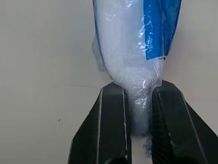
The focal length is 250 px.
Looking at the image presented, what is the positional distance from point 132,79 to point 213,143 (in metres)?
0.035

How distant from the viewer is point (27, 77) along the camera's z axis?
11.1 cm

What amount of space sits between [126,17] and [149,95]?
1.24 inches

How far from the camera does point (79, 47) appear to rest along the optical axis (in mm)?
114

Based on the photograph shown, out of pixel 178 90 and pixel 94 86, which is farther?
pixel 94 86

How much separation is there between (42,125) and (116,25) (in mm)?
54

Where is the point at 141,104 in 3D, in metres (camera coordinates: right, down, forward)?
(0.011, 0.008, 0.086)

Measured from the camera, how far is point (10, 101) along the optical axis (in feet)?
0.359

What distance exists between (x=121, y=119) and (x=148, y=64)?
0.028 metres

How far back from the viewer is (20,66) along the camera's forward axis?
0.367ft

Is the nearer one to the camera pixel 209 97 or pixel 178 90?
pixel 178 90

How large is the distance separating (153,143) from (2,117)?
2.64 inches

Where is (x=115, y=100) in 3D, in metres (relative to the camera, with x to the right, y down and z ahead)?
(0.002, 0.006, 0.079)

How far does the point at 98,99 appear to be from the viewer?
0.263ft

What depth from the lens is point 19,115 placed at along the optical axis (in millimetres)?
109

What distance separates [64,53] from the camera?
0.114 m

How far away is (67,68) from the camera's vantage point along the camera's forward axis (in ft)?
0.370

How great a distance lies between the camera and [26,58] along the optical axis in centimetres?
11.3

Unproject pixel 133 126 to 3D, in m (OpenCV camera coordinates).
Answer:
(0.009, 0.015, 0.086)

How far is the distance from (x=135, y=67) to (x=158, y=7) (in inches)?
1.04
